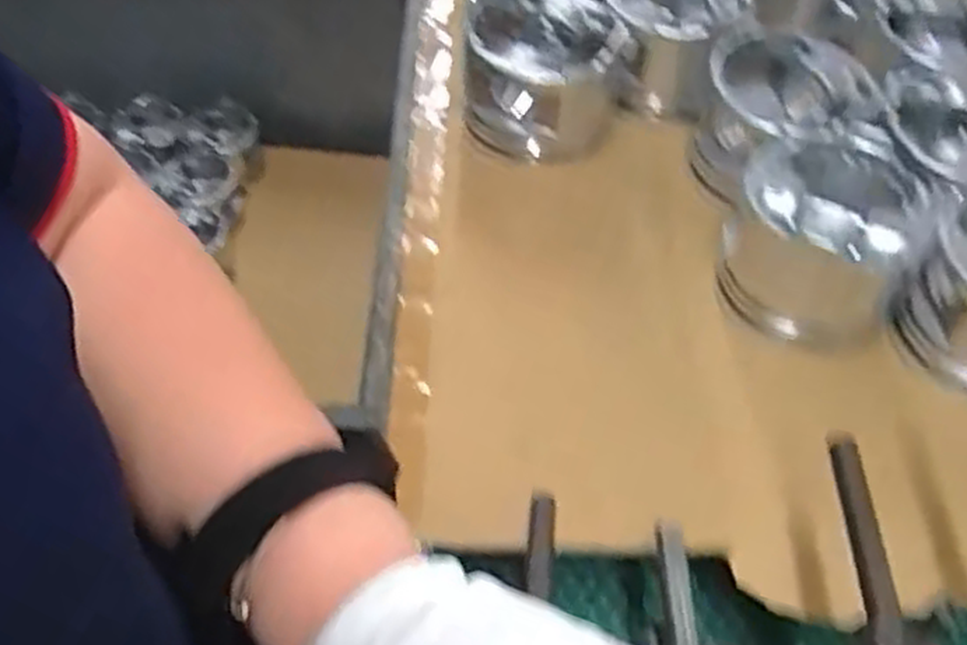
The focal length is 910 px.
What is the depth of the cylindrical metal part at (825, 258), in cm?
52.6
